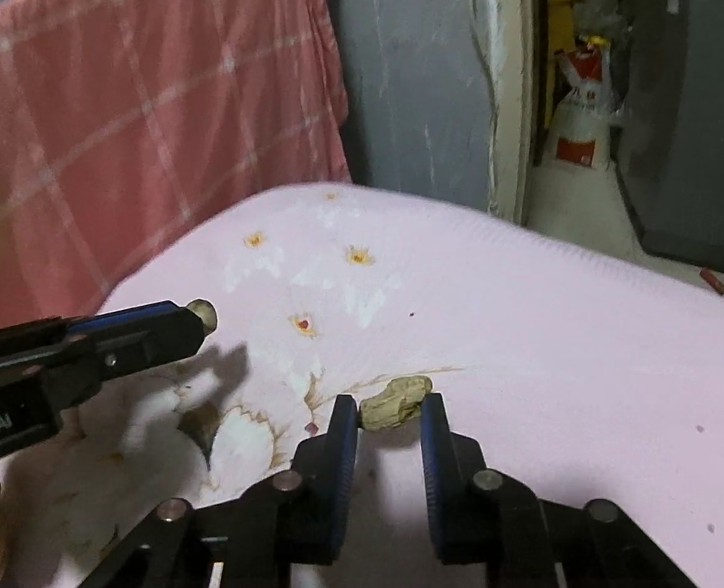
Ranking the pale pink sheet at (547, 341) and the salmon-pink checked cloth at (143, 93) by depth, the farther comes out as the salmon-pink checked cloth.
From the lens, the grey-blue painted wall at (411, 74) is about 19 inches away.
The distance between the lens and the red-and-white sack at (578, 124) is 44 inches.
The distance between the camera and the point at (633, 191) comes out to 35 inches.
